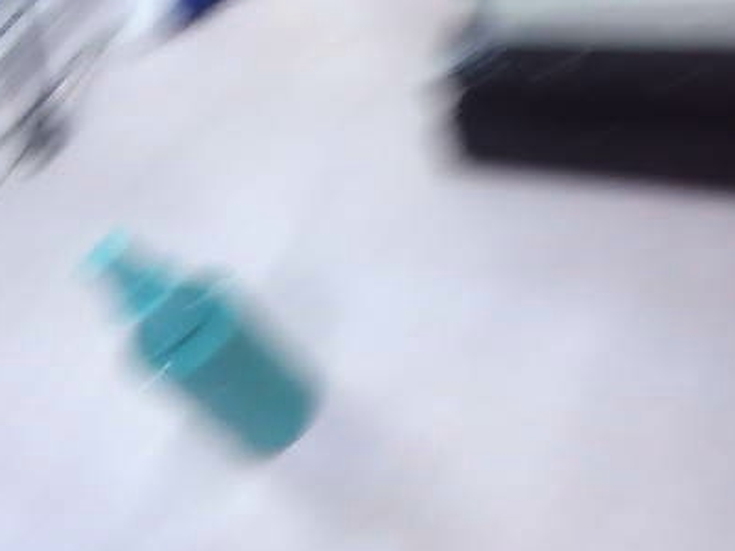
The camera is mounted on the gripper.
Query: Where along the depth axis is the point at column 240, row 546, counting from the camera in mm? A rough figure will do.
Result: 324 mm
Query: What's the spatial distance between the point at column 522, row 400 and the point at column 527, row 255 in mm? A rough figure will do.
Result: 67 mm
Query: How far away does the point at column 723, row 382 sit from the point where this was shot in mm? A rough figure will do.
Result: 291 mm
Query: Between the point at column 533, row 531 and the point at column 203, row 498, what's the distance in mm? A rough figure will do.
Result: 137 mm
